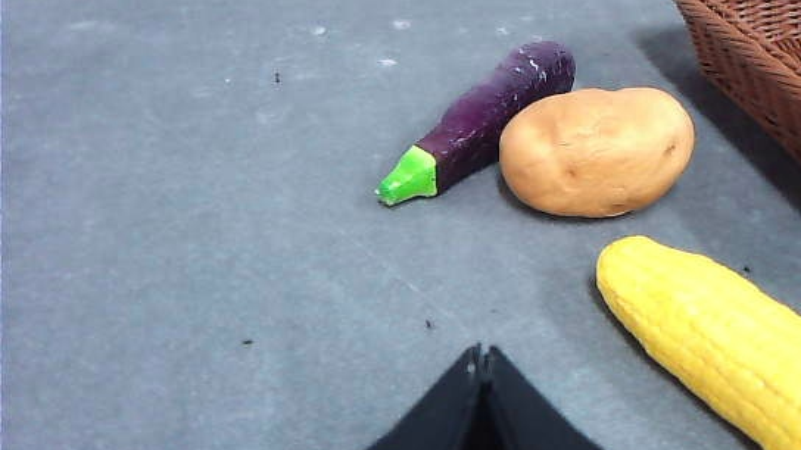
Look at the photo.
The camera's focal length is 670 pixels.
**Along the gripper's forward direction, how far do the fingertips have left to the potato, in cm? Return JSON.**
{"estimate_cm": 17.9}

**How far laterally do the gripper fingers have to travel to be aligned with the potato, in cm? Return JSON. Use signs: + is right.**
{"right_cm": 4.9}

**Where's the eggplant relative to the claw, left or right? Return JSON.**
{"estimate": "left"}

